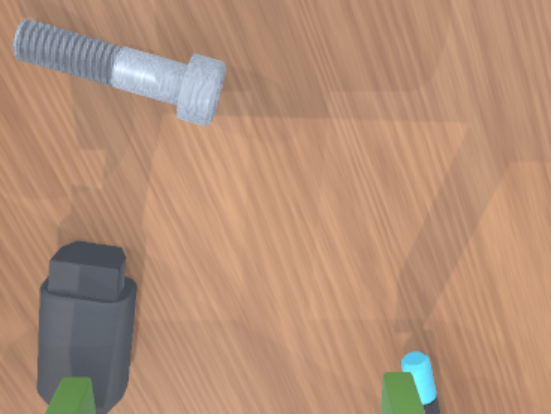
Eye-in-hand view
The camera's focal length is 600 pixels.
> Say the depth of the bolt at column 125, row 68. Round it. Say it as you would aloud.
Thirteen centimetres
> How far apart are the bolt at column 125, row 68 and the plug at column 87, row 321 in real space, point to point? Round it. Say it as you would aloud.
Six centimetres
> Say the depth of pixel column 452, row 95. Round it. Say it as you would aloud.
Fourteen centimetres
> Checking: how far is the plug at column 87, row 321 from my camera right now? Round it. Say it as you would aloud.
Fifteen centimetres
